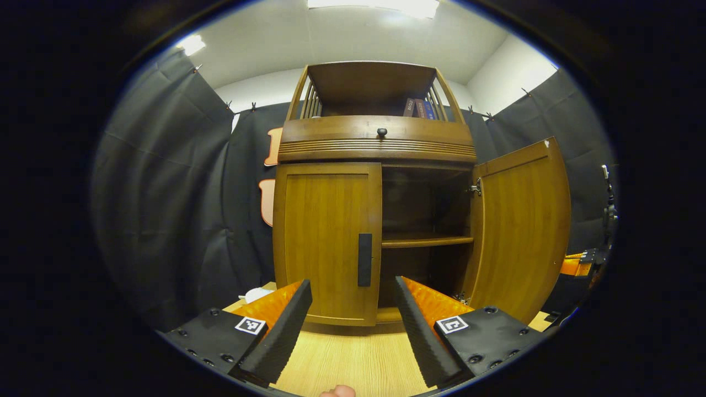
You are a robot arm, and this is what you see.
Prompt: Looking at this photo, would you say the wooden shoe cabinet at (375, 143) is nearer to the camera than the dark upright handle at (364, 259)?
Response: Nope.

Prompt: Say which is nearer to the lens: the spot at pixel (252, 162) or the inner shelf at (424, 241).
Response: Going with the inner shelf at (424, 241).

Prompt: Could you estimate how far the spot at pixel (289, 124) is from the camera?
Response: About 47.8 centimetres from the camera.

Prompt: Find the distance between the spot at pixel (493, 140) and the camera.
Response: It's about 95.3 centimetres away.

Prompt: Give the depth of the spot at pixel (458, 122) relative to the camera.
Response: Its depth is about 46.1 centimetres.

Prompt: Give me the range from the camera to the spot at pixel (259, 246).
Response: I'd estimate 97.4 centimetres.

